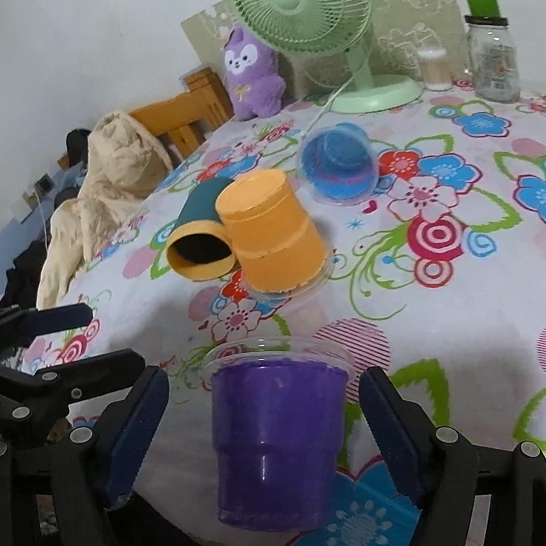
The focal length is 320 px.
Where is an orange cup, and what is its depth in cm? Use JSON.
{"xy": [280, 251], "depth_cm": 21.0}
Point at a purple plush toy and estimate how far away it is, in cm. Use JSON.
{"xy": [255, 85], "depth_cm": 53.7}
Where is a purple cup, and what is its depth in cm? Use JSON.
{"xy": [278, 394], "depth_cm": 11.2}
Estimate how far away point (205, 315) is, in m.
0.266
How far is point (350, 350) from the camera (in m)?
0.191
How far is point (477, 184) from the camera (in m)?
0.233
